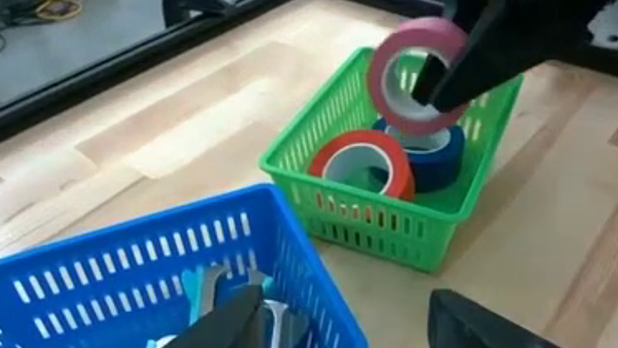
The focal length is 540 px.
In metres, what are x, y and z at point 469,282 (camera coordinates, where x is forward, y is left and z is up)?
(0.292, -0.088, -0.060)

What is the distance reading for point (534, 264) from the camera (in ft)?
0.985

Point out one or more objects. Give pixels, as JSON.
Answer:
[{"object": "pink tape roll", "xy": [421, 67]}]

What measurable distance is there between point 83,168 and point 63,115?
8.4cm

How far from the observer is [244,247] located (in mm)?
282

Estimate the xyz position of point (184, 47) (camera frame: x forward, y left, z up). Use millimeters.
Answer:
(525, 120, 121)

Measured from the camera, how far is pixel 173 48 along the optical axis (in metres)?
0.518

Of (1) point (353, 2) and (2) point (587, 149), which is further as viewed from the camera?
(1) point (353, 2)

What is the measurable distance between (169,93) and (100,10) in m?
2.680

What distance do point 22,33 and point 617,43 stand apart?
2839 mm

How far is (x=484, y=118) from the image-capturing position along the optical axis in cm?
34.8

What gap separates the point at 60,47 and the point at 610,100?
258.5 cm

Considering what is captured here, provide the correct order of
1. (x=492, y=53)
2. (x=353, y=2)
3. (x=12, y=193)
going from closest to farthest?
(x=492, y=53) < (x=12, y=193) < (x=353, y=2)

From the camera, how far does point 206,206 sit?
0.869 ft

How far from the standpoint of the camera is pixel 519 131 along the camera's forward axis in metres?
0.399

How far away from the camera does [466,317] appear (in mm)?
89

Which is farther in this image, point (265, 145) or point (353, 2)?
point (353, 2)

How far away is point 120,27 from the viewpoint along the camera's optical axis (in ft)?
8.784
